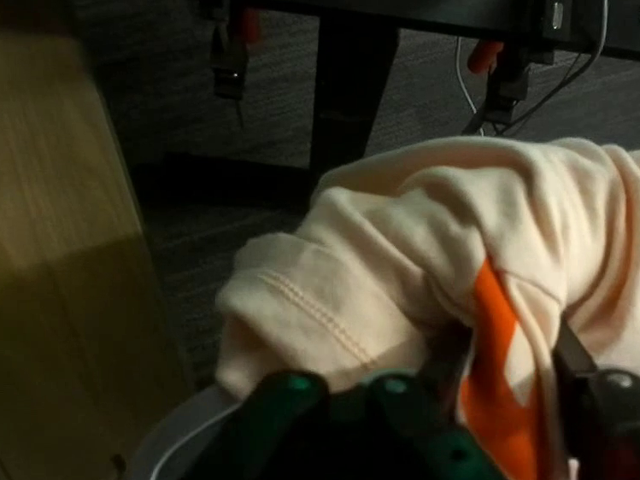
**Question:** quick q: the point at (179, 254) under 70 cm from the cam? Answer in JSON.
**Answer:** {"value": false}

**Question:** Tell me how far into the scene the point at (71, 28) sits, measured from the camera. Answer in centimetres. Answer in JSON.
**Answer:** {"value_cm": 55}

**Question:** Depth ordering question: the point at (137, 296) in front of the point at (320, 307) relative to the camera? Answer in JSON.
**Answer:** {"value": false}

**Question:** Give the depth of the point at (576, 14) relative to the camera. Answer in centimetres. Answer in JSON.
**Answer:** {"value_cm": 45}

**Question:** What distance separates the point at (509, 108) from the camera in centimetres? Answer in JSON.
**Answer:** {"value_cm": 51}

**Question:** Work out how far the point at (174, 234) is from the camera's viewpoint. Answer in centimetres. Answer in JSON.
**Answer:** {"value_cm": 128}

